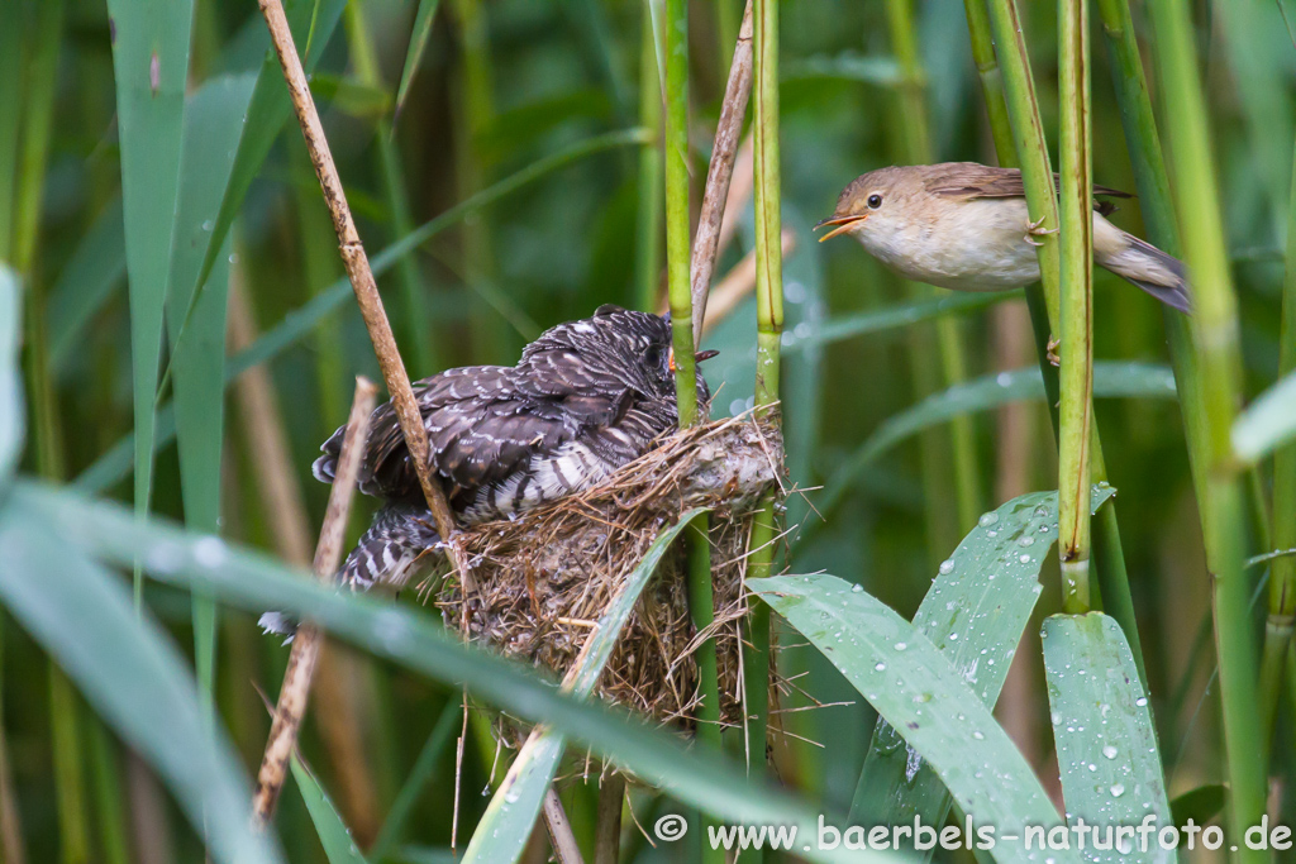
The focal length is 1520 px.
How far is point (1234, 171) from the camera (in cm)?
63.3
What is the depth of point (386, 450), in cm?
49.1
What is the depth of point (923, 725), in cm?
31.4
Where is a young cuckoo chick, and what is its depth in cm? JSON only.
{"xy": [517, 434], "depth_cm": 49.2}
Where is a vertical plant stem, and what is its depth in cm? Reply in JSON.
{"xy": [298, 553], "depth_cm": 58.2}
